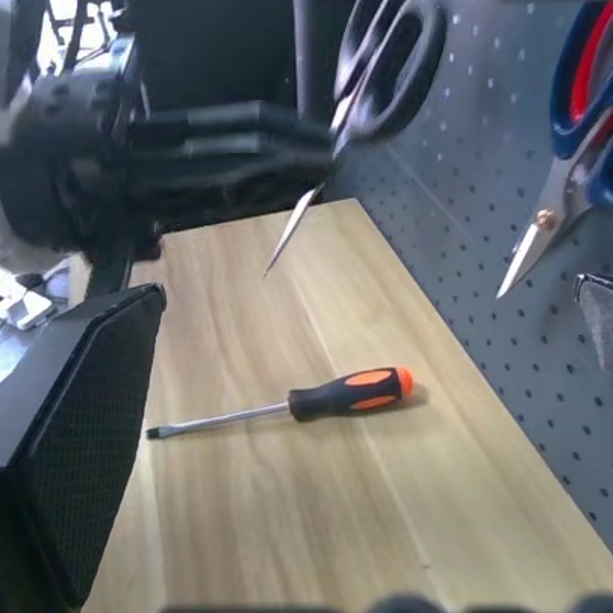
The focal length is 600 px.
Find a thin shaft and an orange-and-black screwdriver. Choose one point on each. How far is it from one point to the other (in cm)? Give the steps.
Thin shaft: at (168, 430), depth ≈ 39.7 cm
Orange-and-black screwdriver: at (360, 392), depth ≈ 39.8 cm
Difference across the image ≈ 13.0 cm
Depth difference = 39.8 − 39.7 = 0.1 cm
Total distance = √(difference across the image² + depth difference²) = √(13.0² + 0.1²) = 13.0 cm
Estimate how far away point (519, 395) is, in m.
0.39
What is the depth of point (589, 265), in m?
0.30
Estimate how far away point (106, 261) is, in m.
0.20
